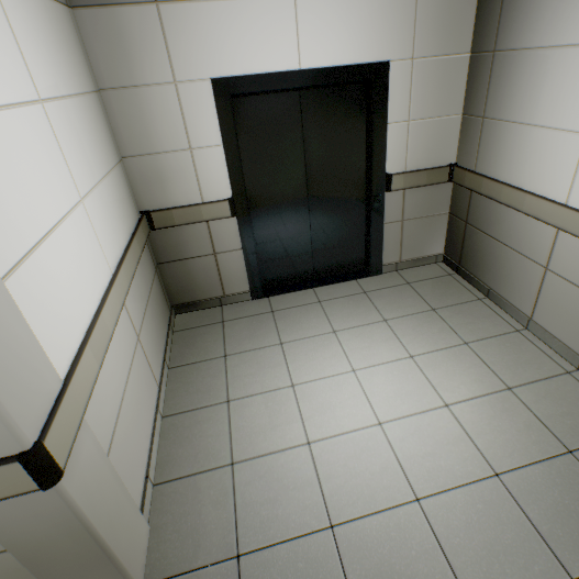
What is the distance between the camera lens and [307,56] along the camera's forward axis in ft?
8.94

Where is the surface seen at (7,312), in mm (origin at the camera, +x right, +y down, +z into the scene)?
(-913, 70, 1178)

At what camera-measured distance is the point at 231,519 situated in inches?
80.8

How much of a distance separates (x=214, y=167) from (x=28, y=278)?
2.00 m

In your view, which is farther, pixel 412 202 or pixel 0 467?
pixel 412 202

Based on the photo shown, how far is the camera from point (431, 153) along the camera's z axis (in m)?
3.37

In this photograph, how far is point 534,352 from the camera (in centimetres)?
280

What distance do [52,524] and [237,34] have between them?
10.1 feet

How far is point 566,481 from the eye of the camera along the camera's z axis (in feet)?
6.56

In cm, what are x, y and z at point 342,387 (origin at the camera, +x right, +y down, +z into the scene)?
(41, 74, 272)

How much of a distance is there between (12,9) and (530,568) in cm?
353

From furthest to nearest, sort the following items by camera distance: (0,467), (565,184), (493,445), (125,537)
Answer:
1. (565,184)
2. (493,445)
3. (125,537)
4. (0,467)

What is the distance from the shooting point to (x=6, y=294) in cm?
119

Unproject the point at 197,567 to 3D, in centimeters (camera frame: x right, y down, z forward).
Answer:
(-46, 140, 189)

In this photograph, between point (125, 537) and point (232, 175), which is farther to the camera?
point (232, 175)

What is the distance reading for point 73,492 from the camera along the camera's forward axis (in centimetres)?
139

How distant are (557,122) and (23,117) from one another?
3.14 meters

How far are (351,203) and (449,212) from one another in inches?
44.2

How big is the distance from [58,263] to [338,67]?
2.53 meters

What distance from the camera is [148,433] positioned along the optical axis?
7.85 ft

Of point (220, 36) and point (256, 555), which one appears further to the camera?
point (220, 36)

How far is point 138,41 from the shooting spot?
2.48m

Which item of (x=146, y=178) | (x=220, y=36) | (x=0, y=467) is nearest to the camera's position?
(x=0, y=467)
